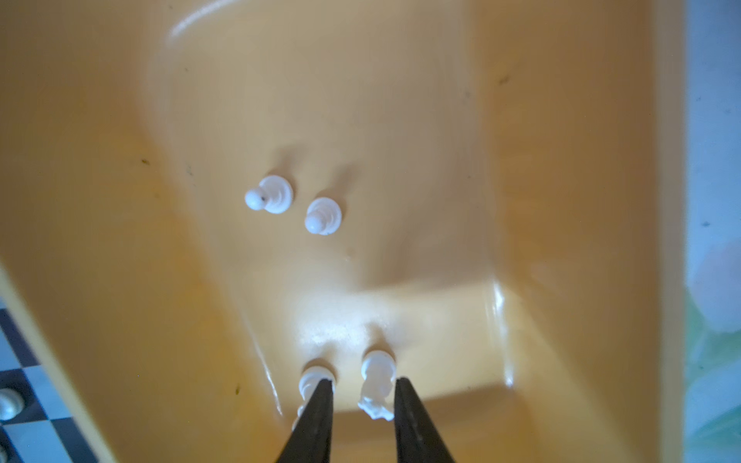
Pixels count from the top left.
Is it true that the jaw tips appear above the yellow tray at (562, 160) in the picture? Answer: No.
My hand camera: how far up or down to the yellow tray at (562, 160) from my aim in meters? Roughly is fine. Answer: 0.07 m up.
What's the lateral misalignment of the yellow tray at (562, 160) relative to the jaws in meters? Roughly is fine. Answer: 0.06 m to the right.
